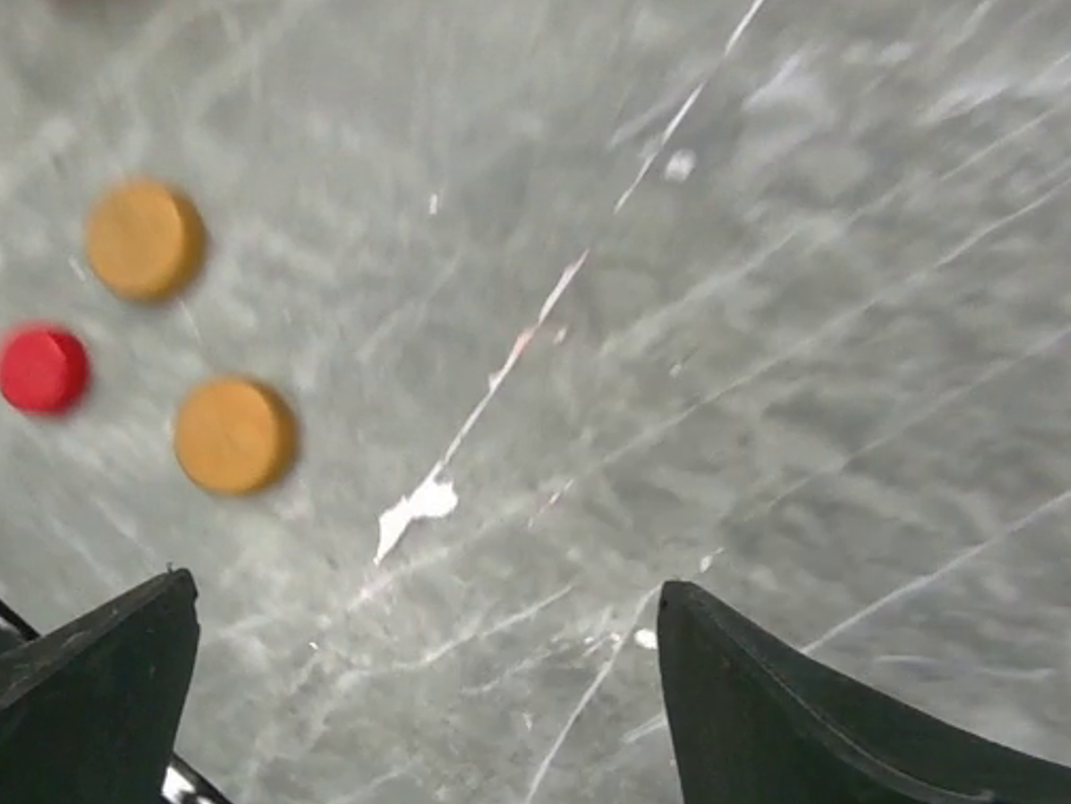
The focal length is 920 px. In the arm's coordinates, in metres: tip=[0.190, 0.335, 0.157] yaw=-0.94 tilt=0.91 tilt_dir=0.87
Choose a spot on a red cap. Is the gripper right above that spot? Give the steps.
Red cap: pixel (45, 361)
Spot straight below the gripper: (570, 545)
Error right in the image ≈ -0.180 m
Error up in the image ≈ 0.061 m
Image right, in the arm's axes = (cos(yaw), sin(yaw)) = (cos(-0.94), sin(-0.94)) = (0.590, -0.808)
Image up, in the arm's axes = (-sin(yaw), cos(yaw)) = (0.808, 0.590)
Move = error right * image right + error up * image up = -0.180 * (0.590, -0.808) + 0.061 * (0.808, 0.590) = (-0.057, 0.181) m
Target = tip + move = (0.190, 0.335) + (-0.057, 0.181) = (0.133, 0.516) m
Length of the move = sqrt((-0.057)^2 + 0.181^2) = 0.190 m
Lined up (within 0.02 m)? 0.190 >= 0.02, so no
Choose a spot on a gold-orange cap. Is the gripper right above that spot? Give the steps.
Gold-orange cap: pixel (238, 423)
Spot straight below the gripper: (570, 545)
Error right in the image ≈ -0.107 m
Error up in the image ≈ 0.038 m
Image right, in the arm's axes = (cos(yaw), sin(yaw)) = (cos(-0.94), sin(-0.94)) = (0.590, -0.808)
Image up, in the arm's axes = (-sin(yaw), cos(yaw)) = (0.808, 0.590)
Move = error right * image right + error up * image up = -0.107 * (0.590, -0.808) + 0.038 * (0.808, 0.590) = (-0.032, 0.109) m
Target = tip + move = (0.190, 0.335) + (-0.032, 0.109) = (0.158, 0.444) m
Length of the move = sqrt((-0.032)^2 + 0.109^2) = 0.114 m
Lined up (within 0.02 m)? 0.114 >= 0.02, so no
